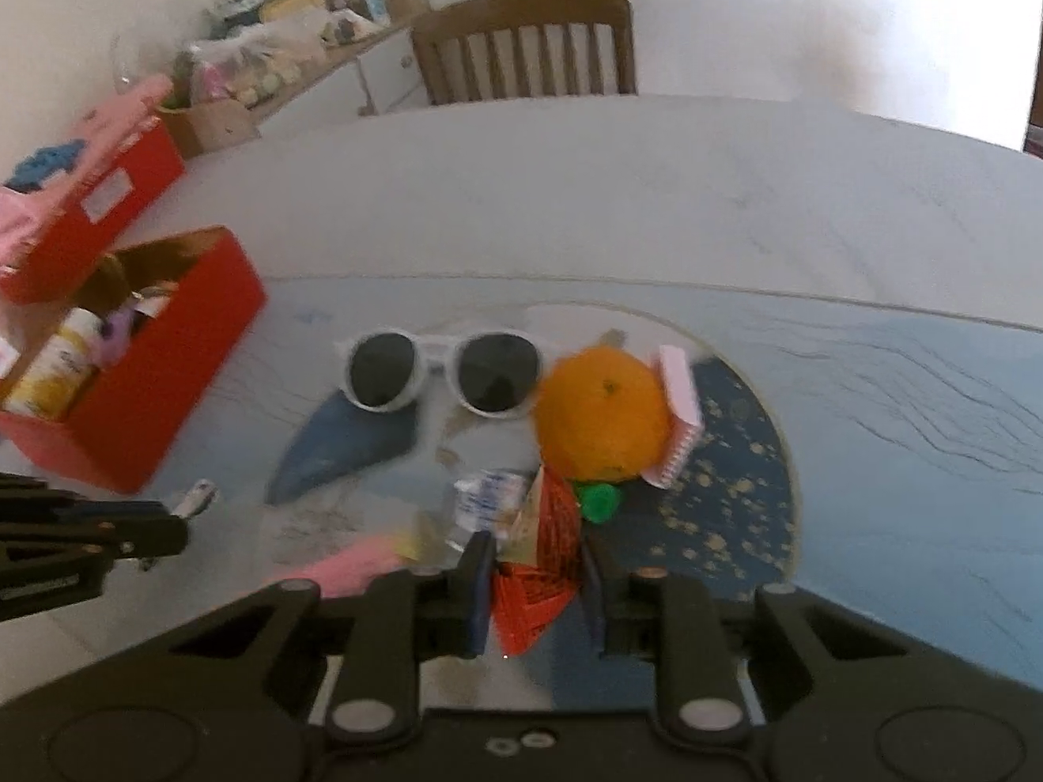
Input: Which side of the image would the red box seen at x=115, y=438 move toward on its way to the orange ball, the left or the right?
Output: right
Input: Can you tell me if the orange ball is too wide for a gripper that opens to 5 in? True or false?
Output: False
